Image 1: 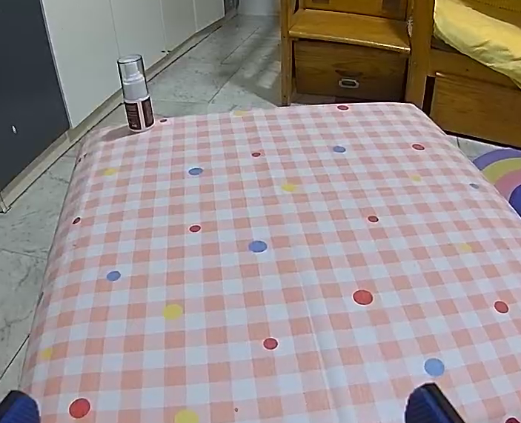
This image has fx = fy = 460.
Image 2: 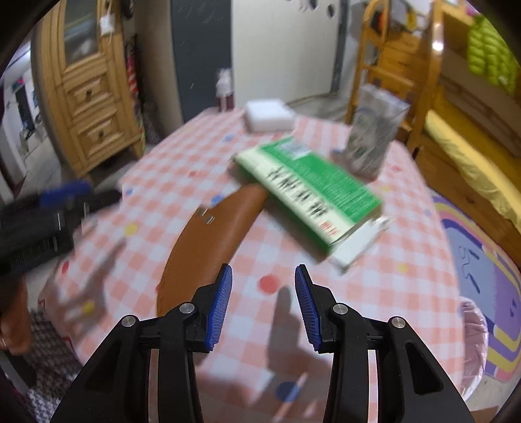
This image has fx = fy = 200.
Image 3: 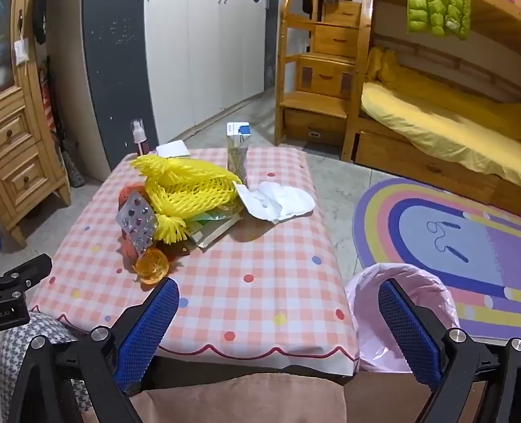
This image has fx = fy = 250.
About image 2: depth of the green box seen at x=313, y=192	16 centimeters
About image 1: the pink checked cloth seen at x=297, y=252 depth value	37 centimeters
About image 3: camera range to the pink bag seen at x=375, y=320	51 centimeters
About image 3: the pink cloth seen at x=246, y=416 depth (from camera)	18 centimeters
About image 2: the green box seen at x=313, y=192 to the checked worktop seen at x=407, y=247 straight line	11 centimeters
